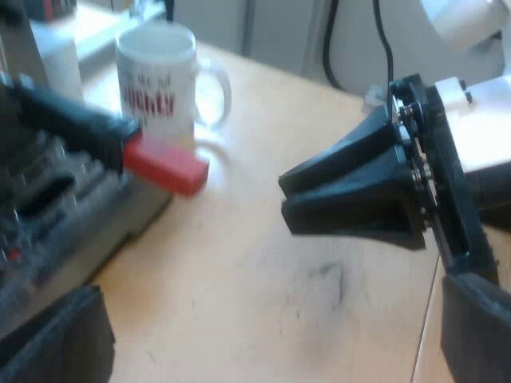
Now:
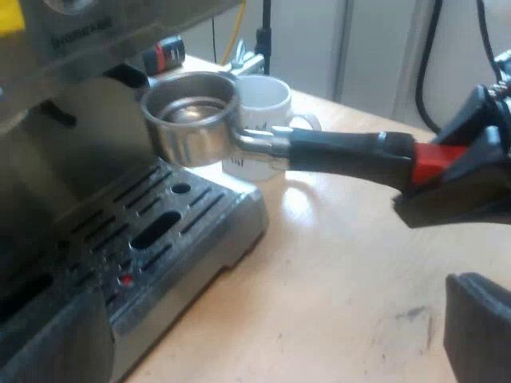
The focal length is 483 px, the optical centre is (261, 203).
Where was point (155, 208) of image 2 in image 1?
[45, 172]
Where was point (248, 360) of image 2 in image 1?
[159, 331]
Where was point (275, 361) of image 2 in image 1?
[188, 330]
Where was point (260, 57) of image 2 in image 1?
[161, 5]
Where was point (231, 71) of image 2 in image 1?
[129, 19]
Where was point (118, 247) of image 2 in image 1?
[3, 217]
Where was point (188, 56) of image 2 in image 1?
[80, 3]
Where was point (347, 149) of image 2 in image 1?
moved
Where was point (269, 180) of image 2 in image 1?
[176, 140]
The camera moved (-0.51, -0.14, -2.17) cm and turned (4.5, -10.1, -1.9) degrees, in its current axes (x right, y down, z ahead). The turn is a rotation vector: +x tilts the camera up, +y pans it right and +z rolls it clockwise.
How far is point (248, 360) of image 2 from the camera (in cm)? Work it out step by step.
Match in image 1: (159, 331)
Lens distortion: small
With the camera's turn undone = (159, 331) rotated by (-4.5, 10.1, 1.9) degrees = (239, 367)
Shift in x = 239 - 248 = -9 px, too small to triangulate
Estimated depth ≈ 39.0 cm
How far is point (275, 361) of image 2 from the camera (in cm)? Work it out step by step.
Match in image 1: (188, 330)
Lens distortion: small
With the camera's turn undone = (188, 330) rotated by (-4.5, 10.1, 1.9) degrees = (268, 369)
Shift in y = 369 - 361 = 8 px, too small to triangulate
Estimated depth ≈ 39.0 cm
